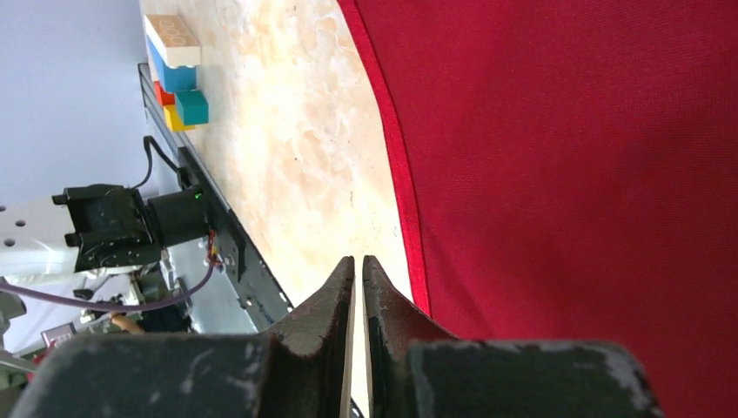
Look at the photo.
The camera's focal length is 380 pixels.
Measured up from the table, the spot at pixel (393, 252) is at 0.000 metres.
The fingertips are 0.047 metres off the table.
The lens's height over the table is 0.124 metres.
